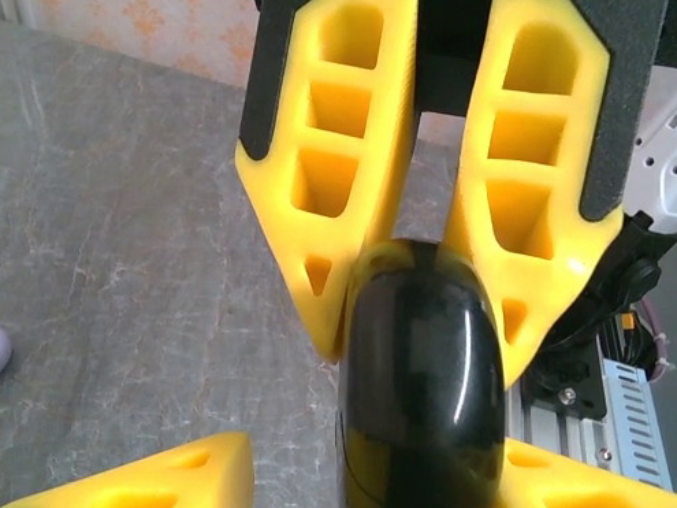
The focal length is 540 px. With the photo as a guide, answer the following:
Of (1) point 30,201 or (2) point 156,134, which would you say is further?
(2) point 156,134

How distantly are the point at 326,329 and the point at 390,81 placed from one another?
0.135 feet

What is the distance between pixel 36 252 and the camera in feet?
1.503

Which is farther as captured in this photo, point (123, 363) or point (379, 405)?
point (123, 363)

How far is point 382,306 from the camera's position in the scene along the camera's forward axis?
66mm

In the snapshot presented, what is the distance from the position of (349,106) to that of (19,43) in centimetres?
77.2

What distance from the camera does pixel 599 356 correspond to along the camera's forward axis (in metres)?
0.487

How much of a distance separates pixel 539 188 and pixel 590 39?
0.024m

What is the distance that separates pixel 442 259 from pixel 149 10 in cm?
78.4

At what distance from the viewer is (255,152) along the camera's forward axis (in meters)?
0.090

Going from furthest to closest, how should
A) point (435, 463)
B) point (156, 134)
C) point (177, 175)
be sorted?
point (156, 134), point (177, 175), point (435, 463)

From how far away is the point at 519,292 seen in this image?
0.081 meters

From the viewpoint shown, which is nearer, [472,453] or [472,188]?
[472,453]

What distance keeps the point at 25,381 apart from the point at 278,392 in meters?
0.176

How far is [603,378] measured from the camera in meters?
0.469

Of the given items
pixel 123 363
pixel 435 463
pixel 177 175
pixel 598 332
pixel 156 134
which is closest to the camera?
pixel 435 463

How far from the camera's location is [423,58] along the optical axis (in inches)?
5.10

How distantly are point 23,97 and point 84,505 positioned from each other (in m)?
0.671

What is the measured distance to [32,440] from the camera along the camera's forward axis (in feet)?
1.142

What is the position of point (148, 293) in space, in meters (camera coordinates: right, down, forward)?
(-0.158, 0.033, 0.448)

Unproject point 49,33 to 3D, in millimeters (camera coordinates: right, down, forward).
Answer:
(-388, -296, 727)

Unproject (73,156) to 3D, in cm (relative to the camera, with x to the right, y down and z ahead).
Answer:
(-27.3, -10.0, 55.6)

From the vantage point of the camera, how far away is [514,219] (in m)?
0.089
